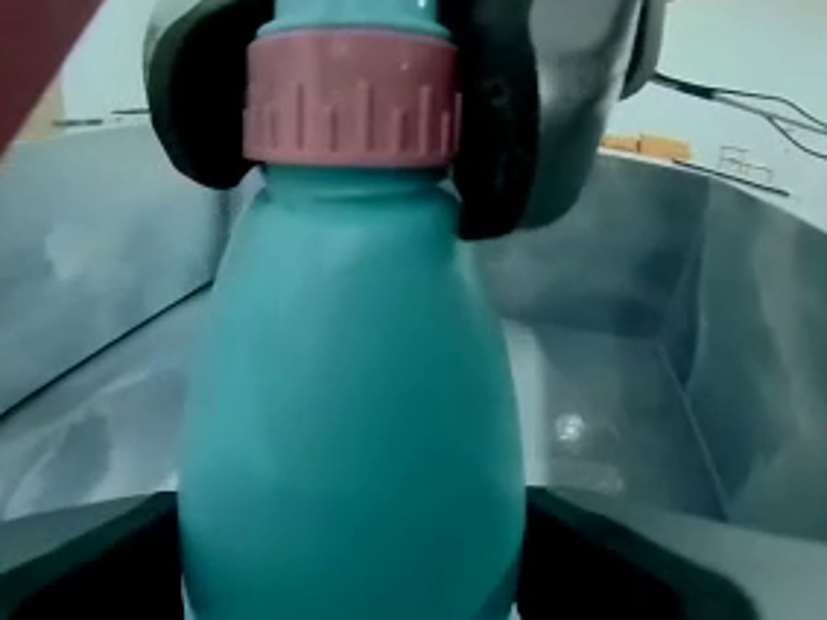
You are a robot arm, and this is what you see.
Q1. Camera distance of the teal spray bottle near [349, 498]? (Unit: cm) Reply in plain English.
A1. The teal spray bottle near [349, 498] is at a depth of 4.3cm.

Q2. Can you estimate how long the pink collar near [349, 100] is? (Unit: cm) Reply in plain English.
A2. The physical length of the pink collar near [349, 100] comes to roughly 2.1cm.

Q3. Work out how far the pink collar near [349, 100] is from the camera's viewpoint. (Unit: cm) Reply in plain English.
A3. The distance from the camera to the pink collar near [349, 100] is 4.0cm.

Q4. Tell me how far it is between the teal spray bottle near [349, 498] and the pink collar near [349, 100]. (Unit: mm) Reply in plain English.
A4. Between the teal spray bottle near [349, 498] and the pink collar near [349, 100], the distance is 40mm.

